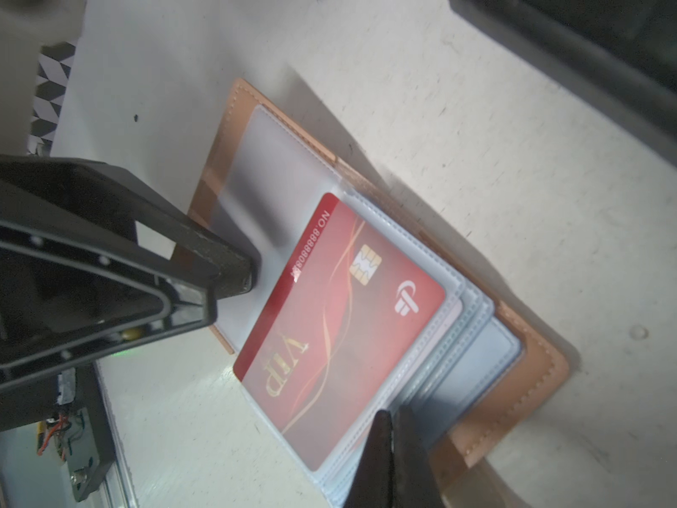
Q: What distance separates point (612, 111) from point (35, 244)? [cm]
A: approximately 17.5 centimeters
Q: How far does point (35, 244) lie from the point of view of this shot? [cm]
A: approximately 10.2 centimeters
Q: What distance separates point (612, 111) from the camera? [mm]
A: approximately 68 millimeters
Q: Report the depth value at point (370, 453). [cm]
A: approximately 7.2 centimeters
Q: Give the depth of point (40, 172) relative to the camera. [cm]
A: approximately 12.5 centimeters
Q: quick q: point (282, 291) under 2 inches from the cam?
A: no
